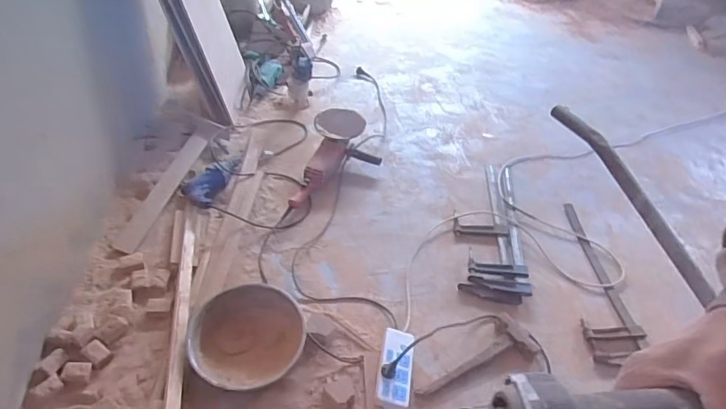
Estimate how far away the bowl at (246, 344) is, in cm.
119.1
